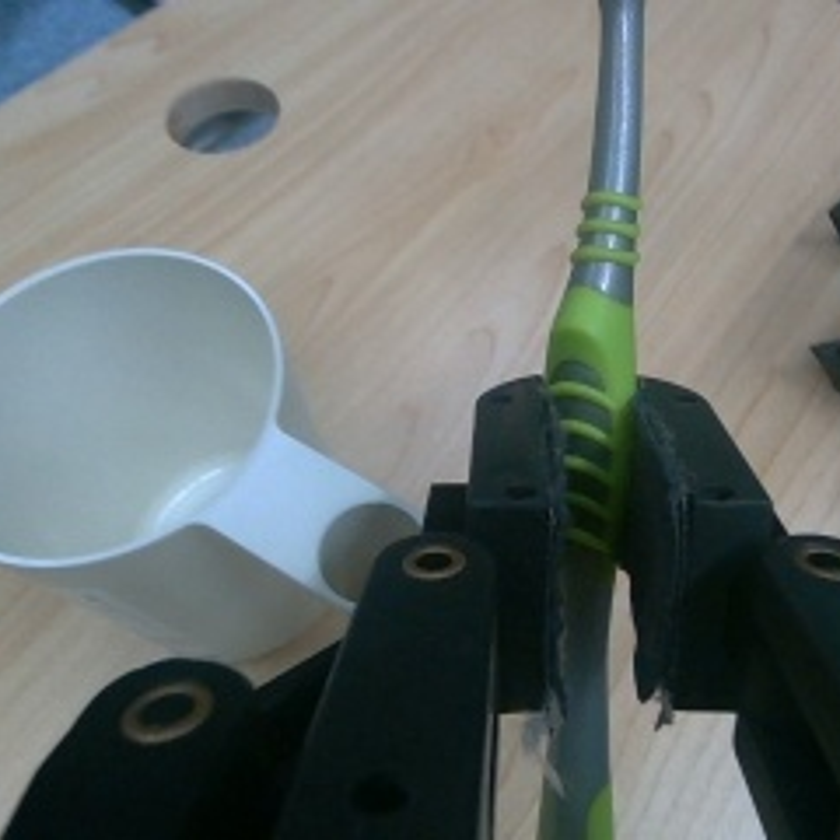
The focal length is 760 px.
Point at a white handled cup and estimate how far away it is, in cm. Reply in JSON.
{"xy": [110, 467], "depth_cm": 20.9}
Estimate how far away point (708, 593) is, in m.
0.080
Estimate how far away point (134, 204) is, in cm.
30.8
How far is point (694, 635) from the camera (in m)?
0.082
